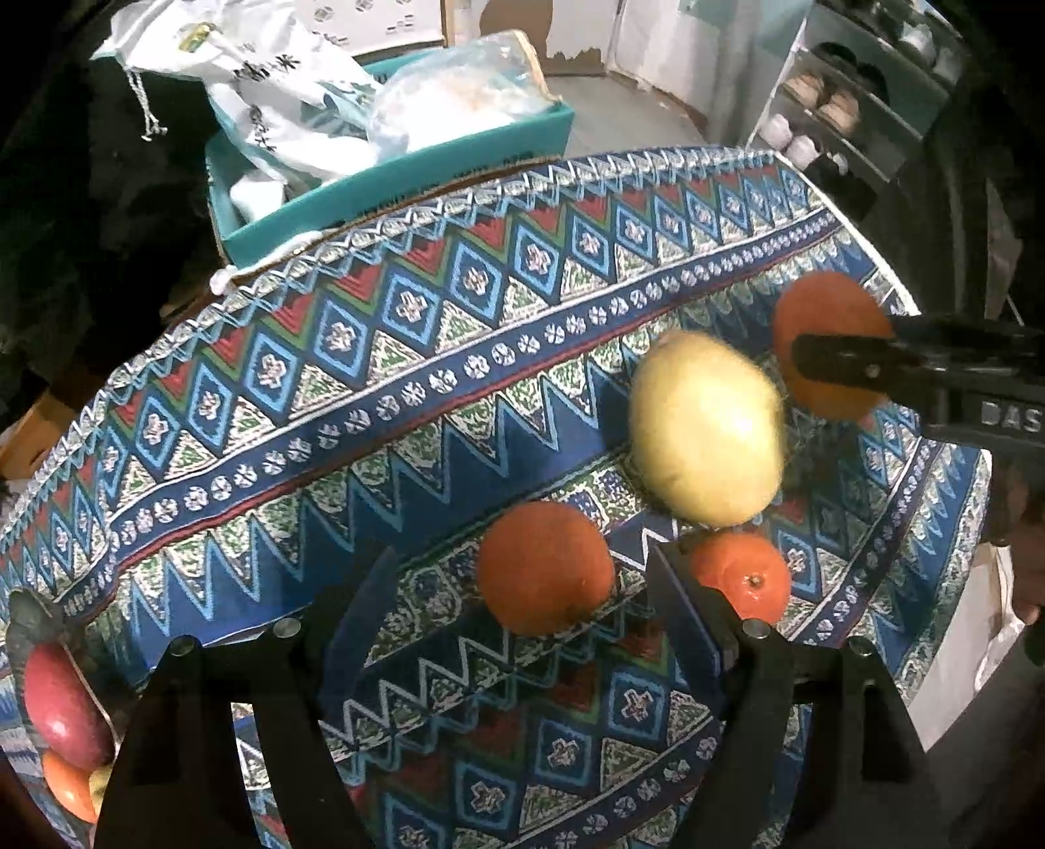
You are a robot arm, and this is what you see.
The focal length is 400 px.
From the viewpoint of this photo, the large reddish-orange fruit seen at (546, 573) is 11.6 centimeters away.
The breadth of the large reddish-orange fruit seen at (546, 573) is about 4.3 centimeters.
